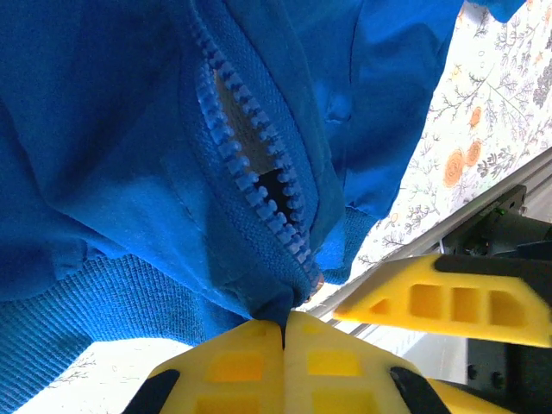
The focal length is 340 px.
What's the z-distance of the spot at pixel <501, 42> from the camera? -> 323 mm
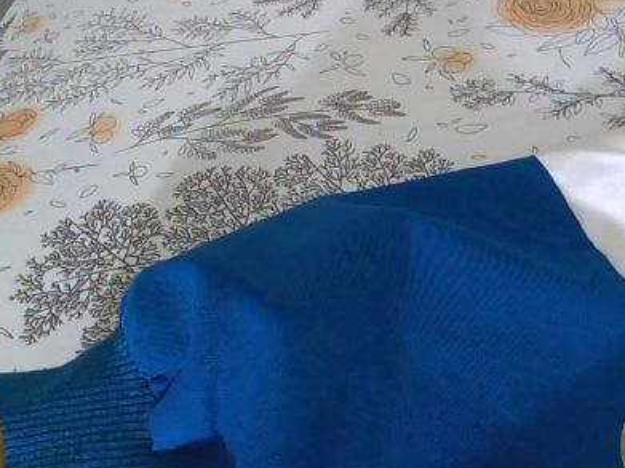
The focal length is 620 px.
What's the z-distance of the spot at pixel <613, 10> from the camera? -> 252 mm
